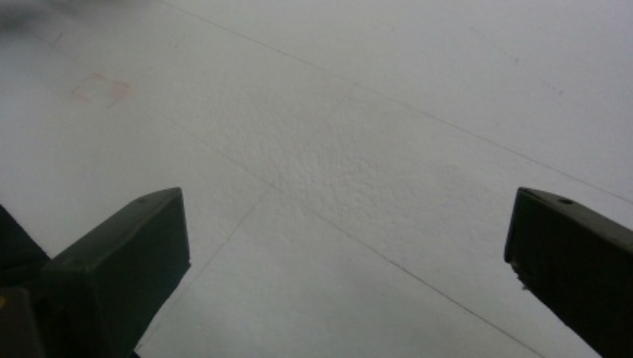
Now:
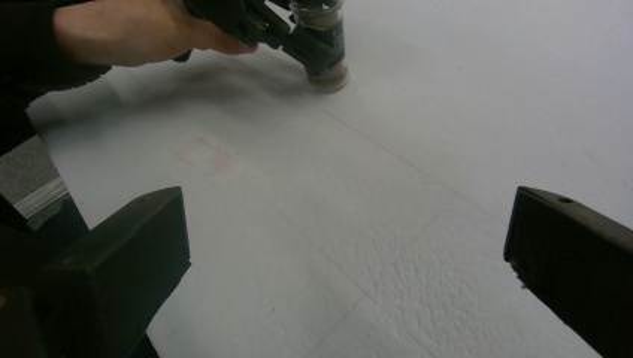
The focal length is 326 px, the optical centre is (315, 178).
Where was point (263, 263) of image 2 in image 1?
[170, 178]
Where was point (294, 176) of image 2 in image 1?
[197, 94]
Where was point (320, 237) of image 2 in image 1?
[225, 145]
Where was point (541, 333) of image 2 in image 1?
[431, 189]
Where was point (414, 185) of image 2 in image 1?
[315, 83]
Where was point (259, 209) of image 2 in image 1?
[162, 130]
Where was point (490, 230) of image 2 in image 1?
[387, 111]
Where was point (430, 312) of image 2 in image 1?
[333, 190]
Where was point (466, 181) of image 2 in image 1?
[365, 71]
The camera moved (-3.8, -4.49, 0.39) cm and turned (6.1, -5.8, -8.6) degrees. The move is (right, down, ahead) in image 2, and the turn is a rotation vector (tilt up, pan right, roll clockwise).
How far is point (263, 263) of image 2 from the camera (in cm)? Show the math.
Match in image 1: (170, 178)
Lens distortion: small
With the camera's turn undone = (170, 178) rotated by (-6.1, 5.8, 8.6) degrees = (207, 194)
Shift in y = 194 − 263 = -69 px
Pixels from centre = 194 − 178 = 16 px
Depth = (focal length × move down − pixels from centre × move ahead) / shift = (326 × (-4.49) − 16 × 0.39) / (-69) = (-1463.74 − 6.24) / (-69) = -1469.98 / (-69) = 21.3 cm
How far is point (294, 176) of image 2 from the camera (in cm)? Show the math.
Match in image 1: (197, 94)
Lens distortion: small
With the camera's turn undone = (197, 94) rotated by (-6.1, 5.8, 8.6) degrees = (246, 119)
Shift in y = 119 − 176 = -57 px
Pixels from centre = 119 − 178 = -59 px
Depth = (focal length × move down − pixels from centre × move ahead) / shift = (326 × (-4.49) − (-59) × 0.39) / (-57) = (-1463.74 − (-23.01)) / (-57) = -1440.73 / (-57) = 25.3 cm
